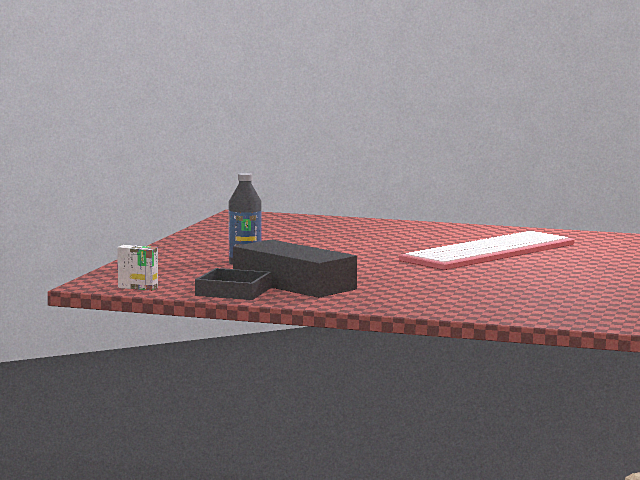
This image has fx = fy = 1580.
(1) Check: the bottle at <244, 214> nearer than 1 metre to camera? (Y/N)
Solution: N
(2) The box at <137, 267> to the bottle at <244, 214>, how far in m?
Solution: 0.32
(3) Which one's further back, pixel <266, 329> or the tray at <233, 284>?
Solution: pixel <266, 329>
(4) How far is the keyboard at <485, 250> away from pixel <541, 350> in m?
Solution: 2.32
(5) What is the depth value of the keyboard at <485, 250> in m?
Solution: 3.40
